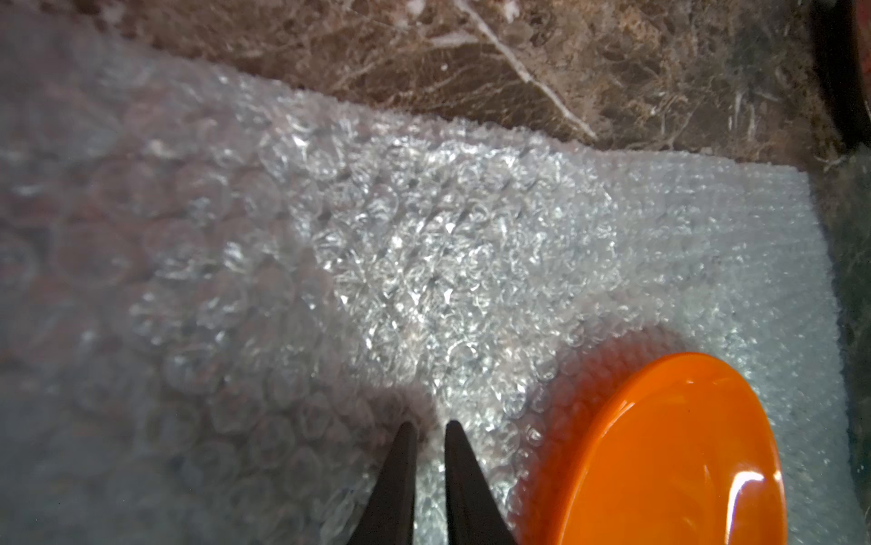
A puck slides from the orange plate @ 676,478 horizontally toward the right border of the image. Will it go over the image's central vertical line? No.
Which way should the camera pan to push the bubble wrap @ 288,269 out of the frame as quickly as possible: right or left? Right.
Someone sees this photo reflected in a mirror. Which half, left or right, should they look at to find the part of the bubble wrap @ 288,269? Right.
